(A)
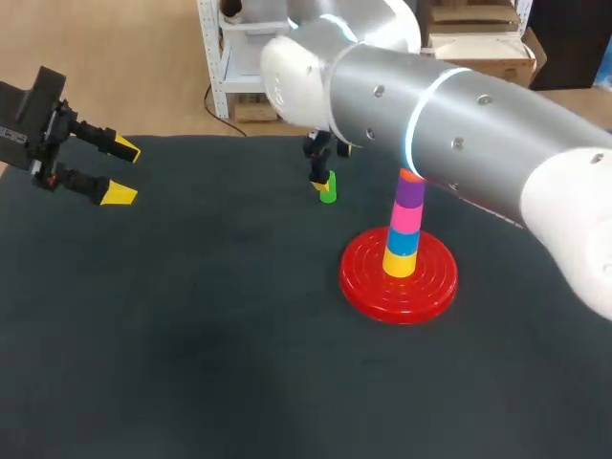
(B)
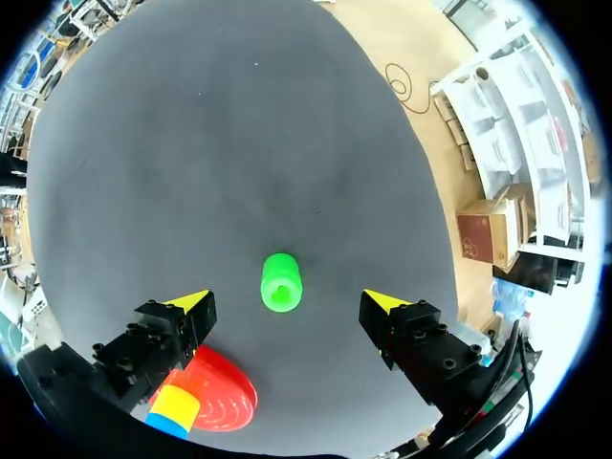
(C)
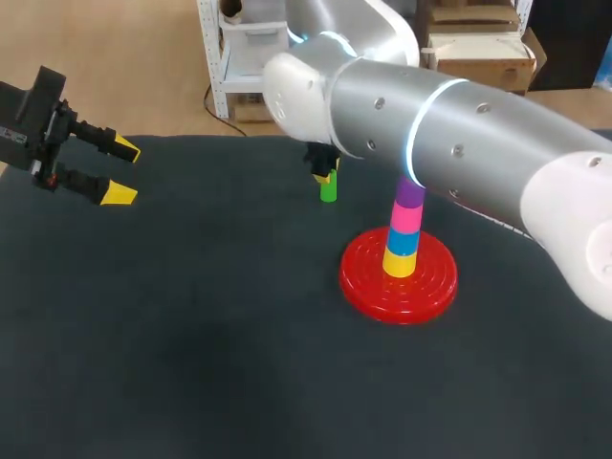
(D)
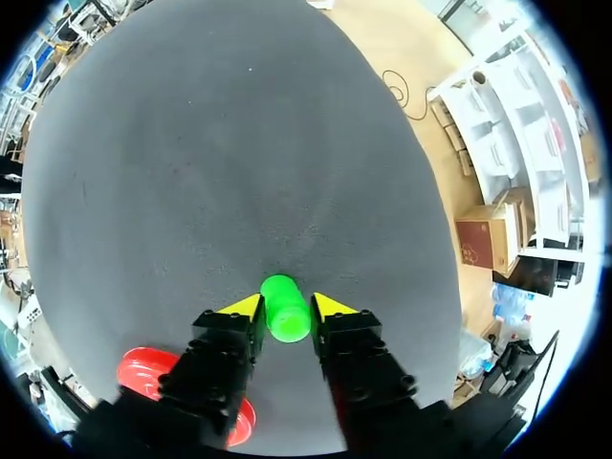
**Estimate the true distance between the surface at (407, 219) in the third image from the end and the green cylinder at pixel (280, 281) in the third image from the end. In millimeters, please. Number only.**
129

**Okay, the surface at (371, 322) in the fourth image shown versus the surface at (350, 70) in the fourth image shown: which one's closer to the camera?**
surface at (371, 322) in the fourth image shown

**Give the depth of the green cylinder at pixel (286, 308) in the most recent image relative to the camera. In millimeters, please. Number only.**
94

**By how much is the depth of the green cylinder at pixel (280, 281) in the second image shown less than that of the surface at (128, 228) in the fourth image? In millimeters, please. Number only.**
27

